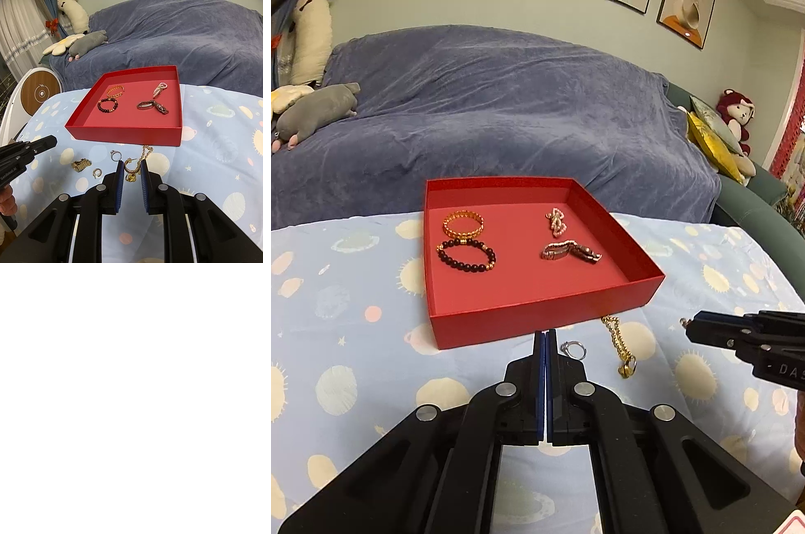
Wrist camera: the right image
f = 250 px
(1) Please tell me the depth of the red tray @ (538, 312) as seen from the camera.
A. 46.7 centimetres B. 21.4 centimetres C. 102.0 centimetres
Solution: B
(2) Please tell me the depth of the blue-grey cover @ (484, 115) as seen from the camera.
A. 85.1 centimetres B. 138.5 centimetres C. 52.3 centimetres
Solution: A
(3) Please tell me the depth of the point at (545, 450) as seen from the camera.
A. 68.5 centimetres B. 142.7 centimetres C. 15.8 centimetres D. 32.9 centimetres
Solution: C
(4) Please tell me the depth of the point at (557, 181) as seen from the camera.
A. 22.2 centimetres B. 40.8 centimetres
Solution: B
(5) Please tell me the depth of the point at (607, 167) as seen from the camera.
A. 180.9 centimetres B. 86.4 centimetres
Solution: B
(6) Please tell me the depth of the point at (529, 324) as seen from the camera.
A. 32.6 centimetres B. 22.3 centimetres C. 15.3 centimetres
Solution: B
